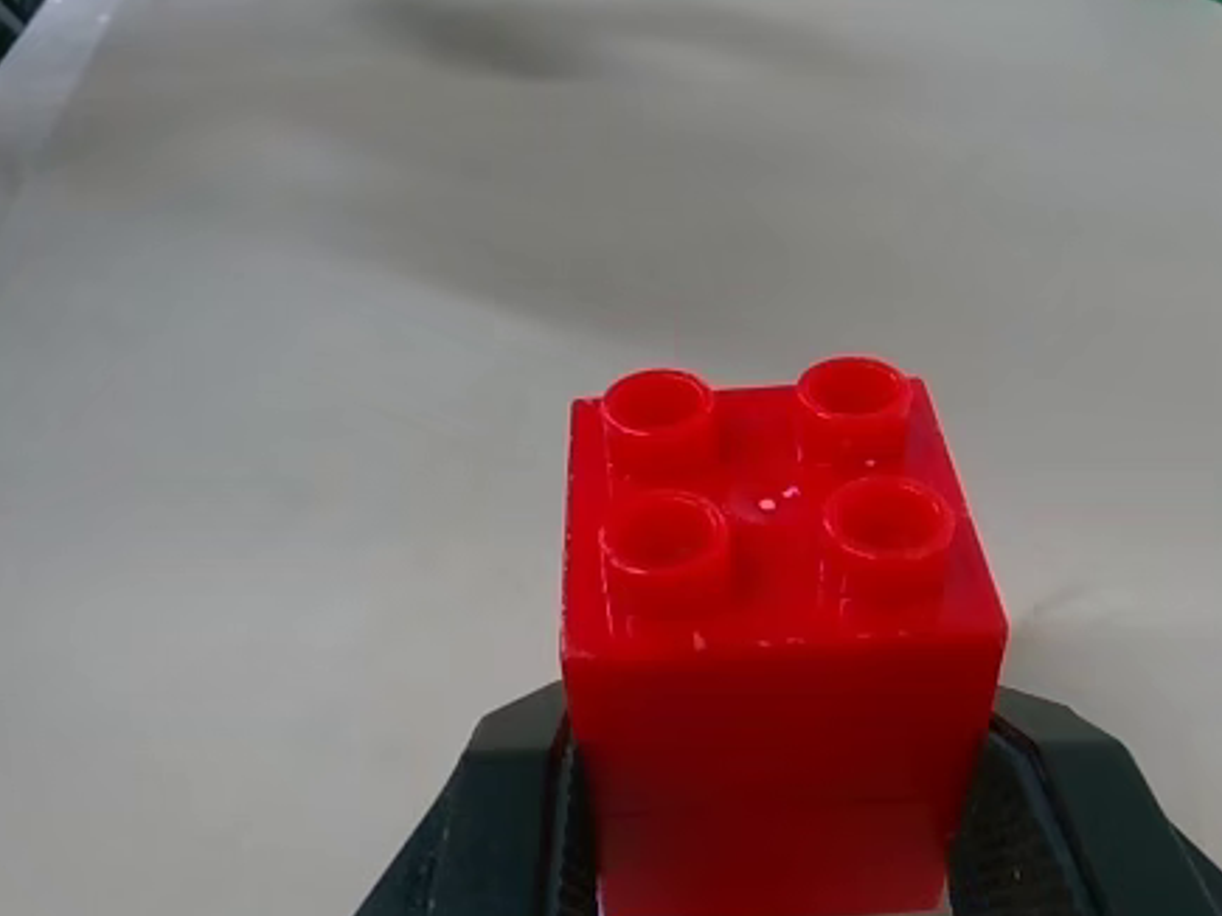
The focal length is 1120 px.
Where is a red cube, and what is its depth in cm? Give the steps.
Location: (782, 619)
Opposite edges: (562, 654), (1005, 626)
Size in pixels = √((1005 - 562)² + (654 - 626)²) = 444 px
Real size ≈ 3.0 cm
Depth = focal length · real size / size in pixels = 1120 · 3.0 / 444 = 7.6 cm
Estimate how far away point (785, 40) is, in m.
0.24
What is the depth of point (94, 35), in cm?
28.4
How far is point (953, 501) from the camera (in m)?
0.09
